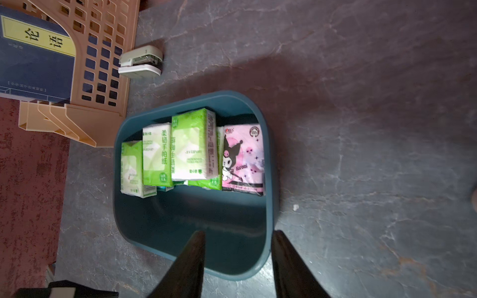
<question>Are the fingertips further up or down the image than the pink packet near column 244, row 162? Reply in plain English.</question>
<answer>The fingertips are further down in the image.</answer>
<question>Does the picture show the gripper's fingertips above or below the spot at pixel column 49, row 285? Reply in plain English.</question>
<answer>In the picture, the gripper's fingertips are above the spot at pixel column 49, row 285.</answer>
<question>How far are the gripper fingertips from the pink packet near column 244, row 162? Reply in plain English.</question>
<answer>From the fingertips, the distance to the pink packet near column 244, row 162 comes to 9.3 cm.</answer>
